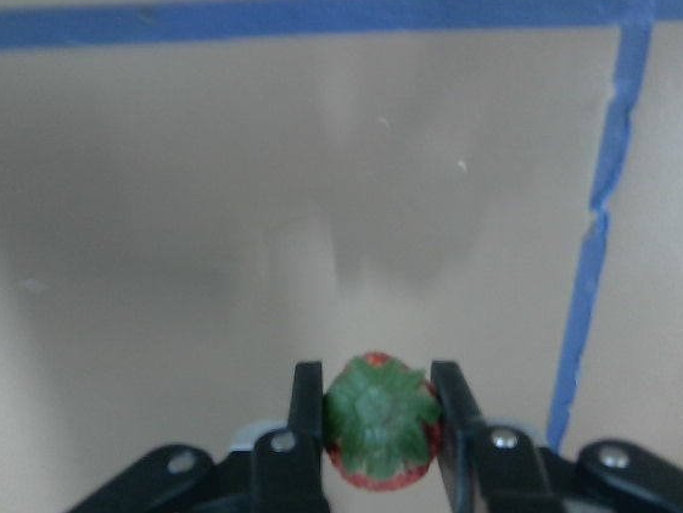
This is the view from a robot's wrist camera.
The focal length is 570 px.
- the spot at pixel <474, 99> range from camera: 6.6 inches
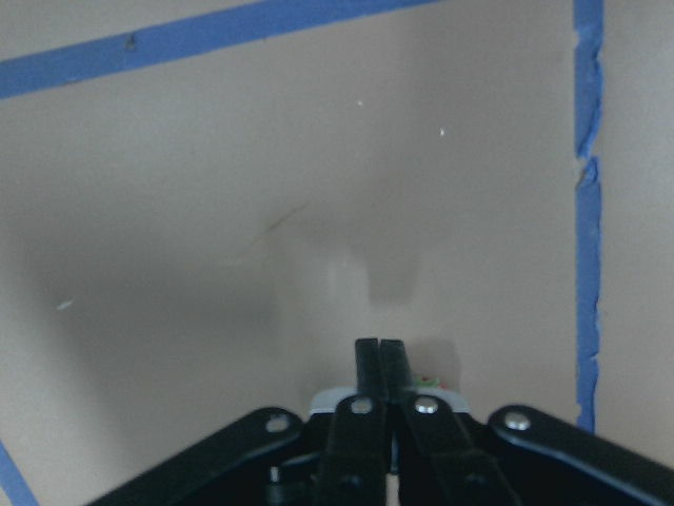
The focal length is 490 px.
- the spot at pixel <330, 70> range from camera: 5.9 inches
